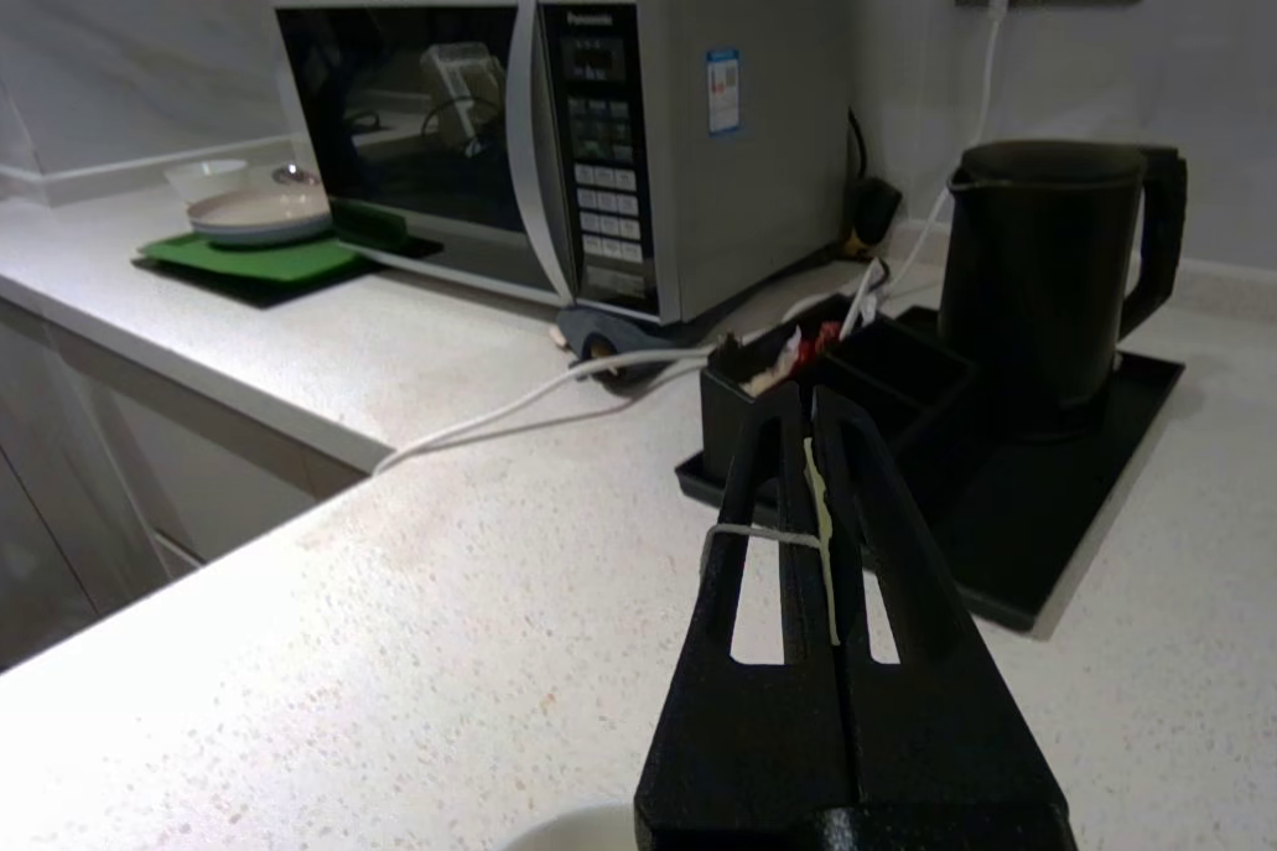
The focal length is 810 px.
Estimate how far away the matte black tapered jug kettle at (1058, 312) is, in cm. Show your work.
Real size ≈ 19.9 cm
Endpoints: (1050, 438), (1070, 143)
Size in the image = sqrt((1070 - 1050)^2 + (438 - 143)^2) = 296 px
Depth = focal length * real size / size in the image = 810 * 19.9 / 296 = 54.5 cm
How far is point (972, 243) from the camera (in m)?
0.533
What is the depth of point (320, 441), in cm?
67.3
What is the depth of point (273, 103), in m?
1.482
